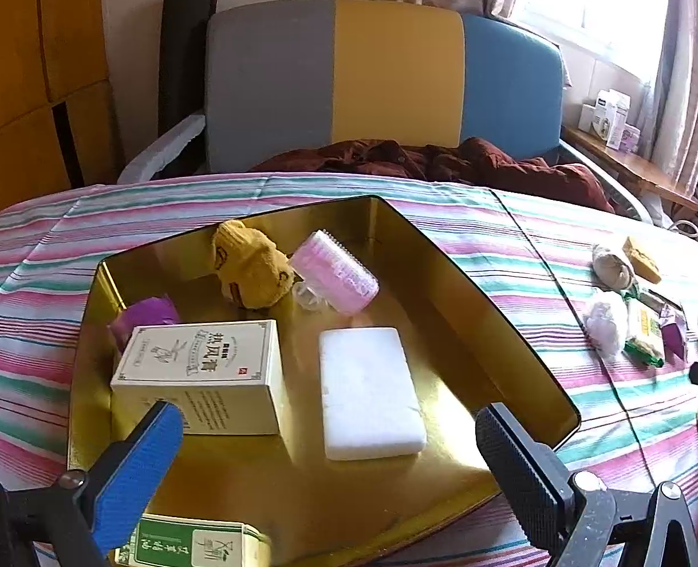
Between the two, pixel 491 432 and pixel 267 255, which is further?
pixel 267 255

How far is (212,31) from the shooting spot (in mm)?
795

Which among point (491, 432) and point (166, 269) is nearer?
point (491, 432)

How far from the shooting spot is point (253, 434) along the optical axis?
0.203 metres

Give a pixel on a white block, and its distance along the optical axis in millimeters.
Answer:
(366, 392), 208 millimeters

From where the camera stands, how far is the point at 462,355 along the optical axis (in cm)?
26.2

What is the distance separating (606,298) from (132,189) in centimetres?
66.6

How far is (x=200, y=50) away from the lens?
0.858 m

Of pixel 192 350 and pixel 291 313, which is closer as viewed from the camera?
pixel 192 350

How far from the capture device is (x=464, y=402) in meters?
0.230

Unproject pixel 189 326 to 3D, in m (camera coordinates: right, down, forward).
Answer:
(-0.100, 0.026, 0.203)

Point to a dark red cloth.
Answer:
(444, 157)

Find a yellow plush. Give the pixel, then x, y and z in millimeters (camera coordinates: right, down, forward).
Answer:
(249, 266), at (-78, -14, 267)

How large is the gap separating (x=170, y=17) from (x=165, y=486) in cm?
126.4

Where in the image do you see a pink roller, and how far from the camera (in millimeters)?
(335,272), 256 millimeters

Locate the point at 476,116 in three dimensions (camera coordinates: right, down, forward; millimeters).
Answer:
(387, -504, 926)

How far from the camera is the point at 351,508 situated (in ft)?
0.563

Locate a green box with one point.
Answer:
[193,553]

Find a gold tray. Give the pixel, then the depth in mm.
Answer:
[512,330], 214 mm

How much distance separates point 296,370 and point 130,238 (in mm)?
292

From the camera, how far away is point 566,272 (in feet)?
1.213

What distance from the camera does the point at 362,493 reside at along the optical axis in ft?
0.586

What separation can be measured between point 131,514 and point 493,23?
1257 millimetres
